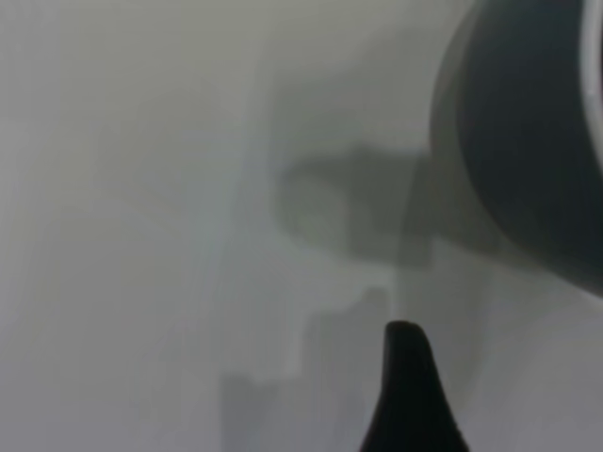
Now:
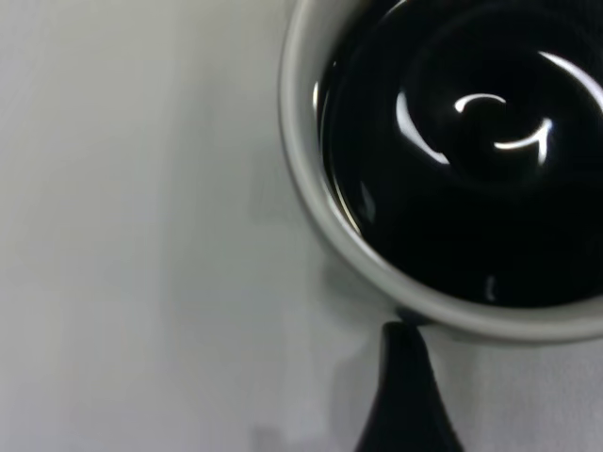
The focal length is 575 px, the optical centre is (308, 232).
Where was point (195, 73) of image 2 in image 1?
out of view
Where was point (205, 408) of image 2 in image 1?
out of view
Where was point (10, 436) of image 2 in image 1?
out of view
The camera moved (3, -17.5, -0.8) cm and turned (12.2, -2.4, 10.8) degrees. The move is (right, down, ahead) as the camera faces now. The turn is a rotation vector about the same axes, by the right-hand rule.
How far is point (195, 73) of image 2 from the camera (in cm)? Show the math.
Same point in image 1: out of view, so can't triangulate
Estimated depth ≈ 21.2 cm
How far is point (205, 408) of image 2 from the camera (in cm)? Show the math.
Same point in image 1: out of view, so can't triangulate
Estimated depth ≈ 20.5 cm
